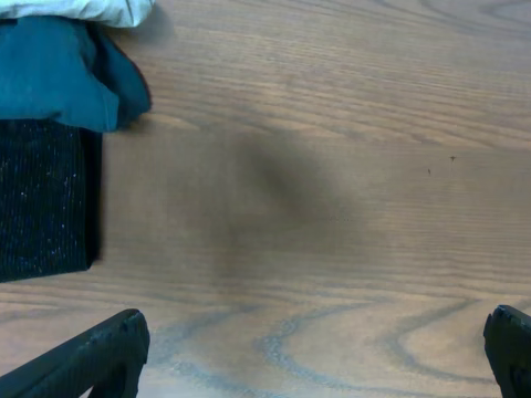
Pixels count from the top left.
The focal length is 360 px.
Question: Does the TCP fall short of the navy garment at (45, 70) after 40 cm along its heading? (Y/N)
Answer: N

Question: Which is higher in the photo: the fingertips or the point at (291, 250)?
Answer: The point at (291, 250)

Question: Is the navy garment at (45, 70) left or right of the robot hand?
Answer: Left

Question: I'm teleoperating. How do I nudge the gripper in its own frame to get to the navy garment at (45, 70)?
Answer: Left: 19.4 cm, up: 4.4 cm, forward: 19.7 cm

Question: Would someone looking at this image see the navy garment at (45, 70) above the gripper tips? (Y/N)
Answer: Y

